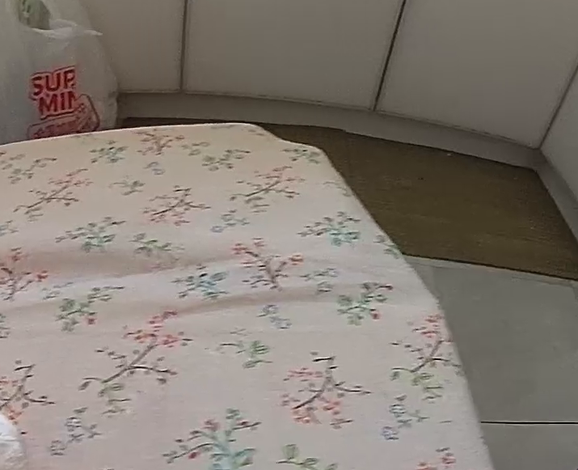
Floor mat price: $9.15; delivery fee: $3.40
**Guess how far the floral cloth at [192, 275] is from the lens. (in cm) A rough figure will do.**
36cm

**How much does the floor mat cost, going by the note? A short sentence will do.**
The floor mat costs $9.15.

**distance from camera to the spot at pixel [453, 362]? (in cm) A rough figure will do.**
33cm

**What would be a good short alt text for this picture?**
Flower-patterned fabric near pale panels

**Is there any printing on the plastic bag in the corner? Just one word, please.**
Yes

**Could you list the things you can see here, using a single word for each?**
Fabric, bag, mat, tiles, panels

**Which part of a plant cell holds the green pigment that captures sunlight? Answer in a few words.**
The chloroplasts

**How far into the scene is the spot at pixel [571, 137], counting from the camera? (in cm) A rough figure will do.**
94cm

